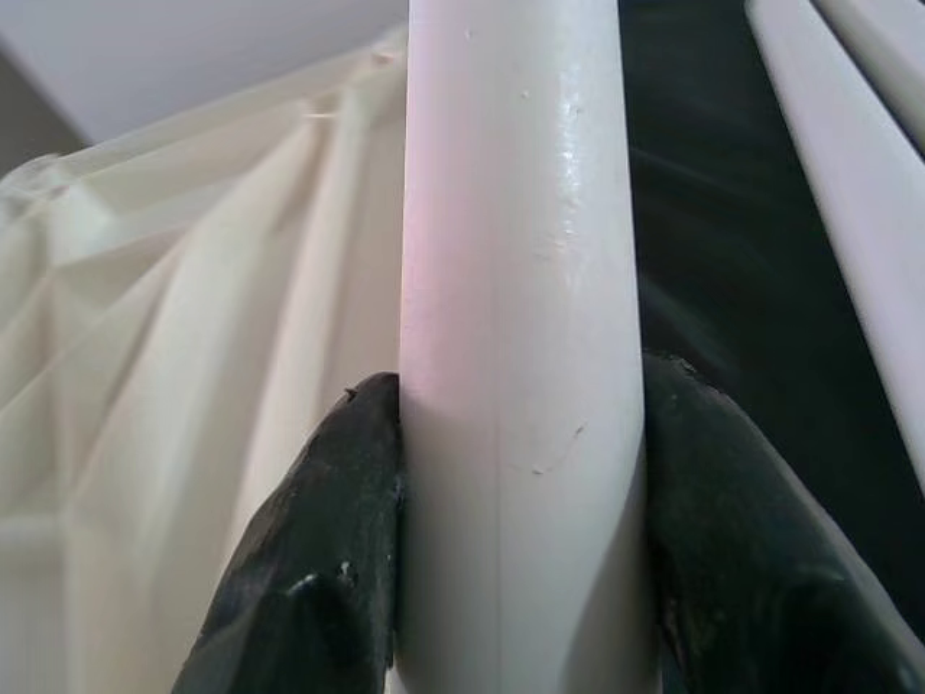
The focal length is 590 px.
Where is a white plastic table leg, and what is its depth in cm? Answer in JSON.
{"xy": [522, 398], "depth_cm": 6.8}
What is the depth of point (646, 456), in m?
0.072
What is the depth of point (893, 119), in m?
0.183
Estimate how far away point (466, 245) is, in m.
0.074
